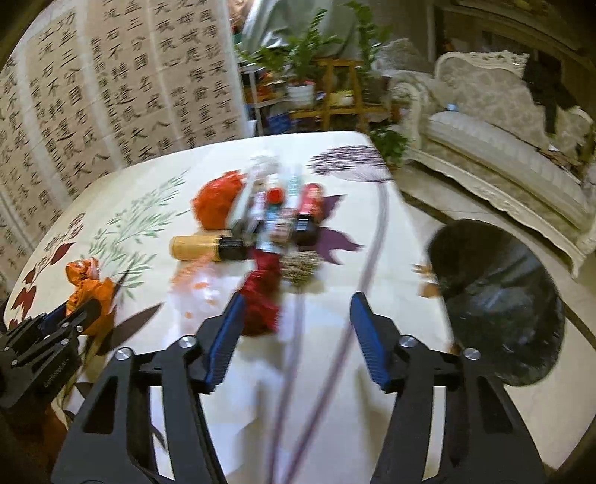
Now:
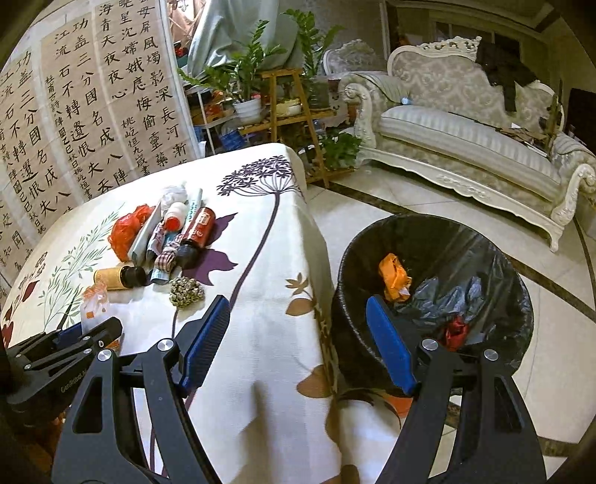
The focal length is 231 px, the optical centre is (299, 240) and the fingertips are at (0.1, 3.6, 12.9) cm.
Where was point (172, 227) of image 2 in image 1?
[273, 199]
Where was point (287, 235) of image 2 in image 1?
[405, 223]
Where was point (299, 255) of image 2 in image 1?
[419, 244]
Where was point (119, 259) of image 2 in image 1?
[203, 226]
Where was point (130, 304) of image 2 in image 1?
[228, 279]
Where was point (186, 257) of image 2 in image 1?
[305, 232]
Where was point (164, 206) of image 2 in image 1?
[255, 177]
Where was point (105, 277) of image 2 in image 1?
[192, 246]
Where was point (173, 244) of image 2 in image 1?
[286, 217]
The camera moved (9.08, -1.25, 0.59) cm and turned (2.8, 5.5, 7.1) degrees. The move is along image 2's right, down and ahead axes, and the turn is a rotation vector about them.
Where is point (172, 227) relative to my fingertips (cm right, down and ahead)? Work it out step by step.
In image 1: (273, 199)
Lens distortion: too large to triangulate
Estimated depth ≈ 23.4 cm
Right of the camera ≈ -14.4 cm
Down from the camera ≈ -1.5 cm
From the fingertips = (right, down, depth) - fingertips = (-14.4, -1.5, 23.4) - (0.1, 3.6, 12.9) = (-14.5, -5.1, 10.5) cm
If I closed now, would that point be between the fingertips? no
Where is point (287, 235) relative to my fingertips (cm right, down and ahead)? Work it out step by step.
In image 1: (405, 223)
Lens distortion: too large to triangulate
Estimated depth ≈ 21.7 cm
Right of the camera = (x - centre x) × depth / focal length = (287 - 299) × 21.7 / 231 = -1.1 cm
Down from the camera = (y - centre y) × depth / focal length = (235 - 240) × 21.7 / 231 = -0.5 cm
From the fingertips = (right, down, depth) - fingertips = (-1.1, -0.5, 21.7) - (0.1, 3.6, 12.9) = (-1.2, -4.1, 8.8) cm
If I closed now, would that point be between the fingertips? no
